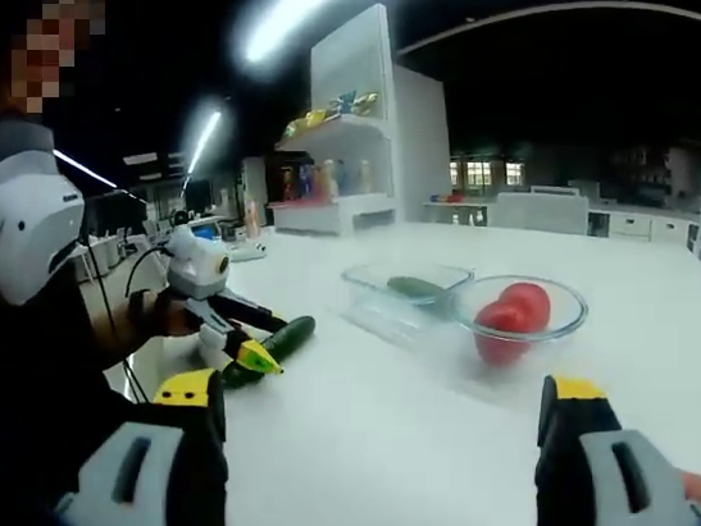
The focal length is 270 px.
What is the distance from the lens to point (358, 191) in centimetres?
142.6

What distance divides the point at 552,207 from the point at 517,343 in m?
1.001

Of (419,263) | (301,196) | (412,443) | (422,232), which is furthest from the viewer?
(301,196)

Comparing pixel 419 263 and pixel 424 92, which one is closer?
pixel 419 263

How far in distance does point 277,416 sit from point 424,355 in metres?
0.183

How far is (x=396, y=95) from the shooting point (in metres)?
2.808

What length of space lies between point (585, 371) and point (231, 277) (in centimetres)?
80.5

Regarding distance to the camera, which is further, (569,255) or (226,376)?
(569,255)

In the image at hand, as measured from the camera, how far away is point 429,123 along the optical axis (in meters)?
3.213

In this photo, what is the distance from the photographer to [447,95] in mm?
3499

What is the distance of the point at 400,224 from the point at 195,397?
1.360 meters

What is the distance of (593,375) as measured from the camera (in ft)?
0.587

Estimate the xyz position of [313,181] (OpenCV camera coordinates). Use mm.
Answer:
(-202, -429, 1370)

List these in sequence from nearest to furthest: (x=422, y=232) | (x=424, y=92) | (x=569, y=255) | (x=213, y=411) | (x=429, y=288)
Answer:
(x=213, y=411), (x=429, y=288), (x=569, y=255), (x=422, y=232), (x=424, y=92)

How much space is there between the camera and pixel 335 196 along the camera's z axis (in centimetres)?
121.8

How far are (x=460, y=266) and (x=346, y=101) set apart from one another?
0.981 meters

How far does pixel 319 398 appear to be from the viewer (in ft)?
0.827

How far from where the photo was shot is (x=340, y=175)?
4.975ft

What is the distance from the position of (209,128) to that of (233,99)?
919 mm

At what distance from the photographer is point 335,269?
2.328 ft

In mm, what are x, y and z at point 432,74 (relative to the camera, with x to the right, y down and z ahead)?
(1129, -2751, 3097)

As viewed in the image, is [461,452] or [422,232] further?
[422,232]

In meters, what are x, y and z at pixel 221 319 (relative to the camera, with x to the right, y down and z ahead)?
(-0.141, 0.062, 0.265)
